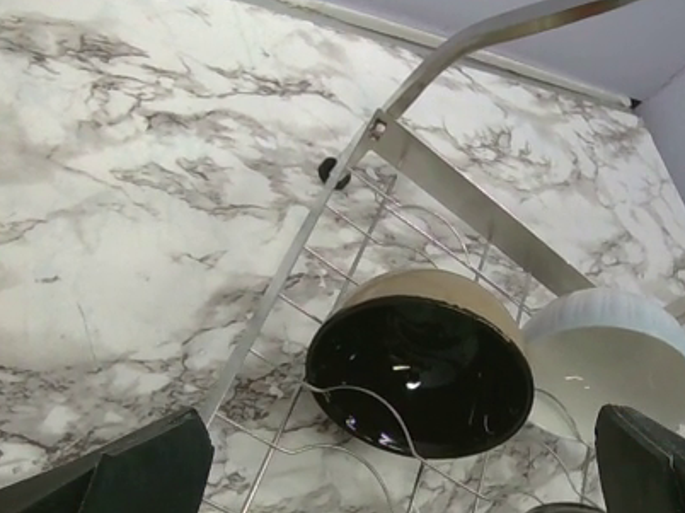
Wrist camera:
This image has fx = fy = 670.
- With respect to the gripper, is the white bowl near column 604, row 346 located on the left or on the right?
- right
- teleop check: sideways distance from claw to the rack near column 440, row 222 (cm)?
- right by 1.5 cm
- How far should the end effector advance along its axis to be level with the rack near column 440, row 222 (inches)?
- approximately 13.0 in
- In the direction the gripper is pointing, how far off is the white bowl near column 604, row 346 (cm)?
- approximately 16.2 cm
